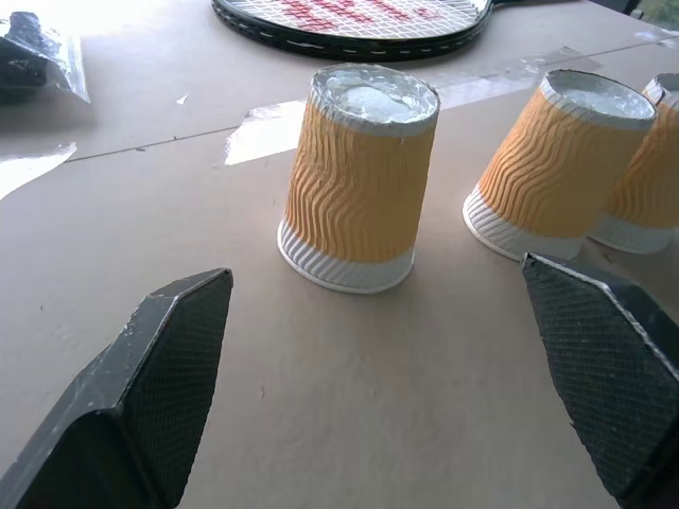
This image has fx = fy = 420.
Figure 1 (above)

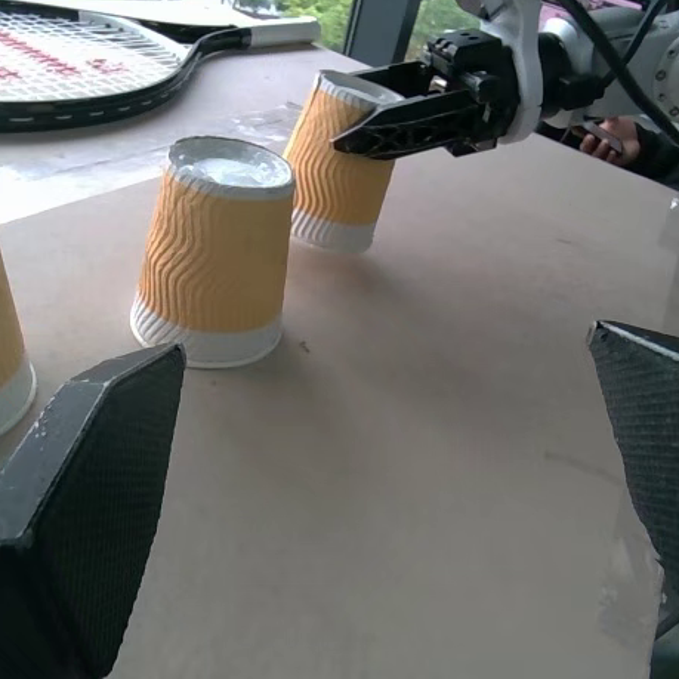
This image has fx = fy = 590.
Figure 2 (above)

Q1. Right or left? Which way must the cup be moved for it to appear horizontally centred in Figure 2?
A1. Right

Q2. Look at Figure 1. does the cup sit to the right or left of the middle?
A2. Right

